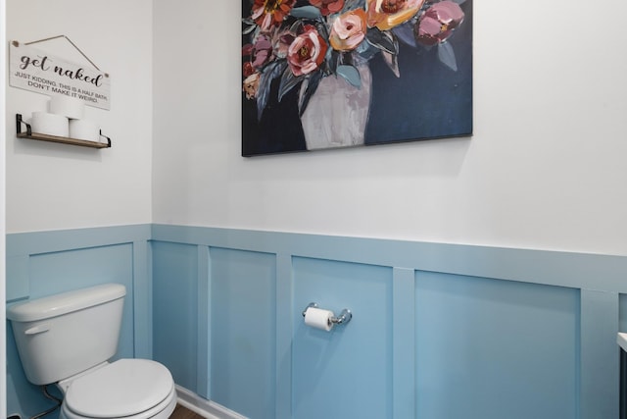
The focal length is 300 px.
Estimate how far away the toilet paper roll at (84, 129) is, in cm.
131.4
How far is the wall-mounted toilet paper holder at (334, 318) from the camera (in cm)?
110.1
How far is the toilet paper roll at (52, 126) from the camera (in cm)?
119.7
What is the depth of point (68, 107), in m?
1.265
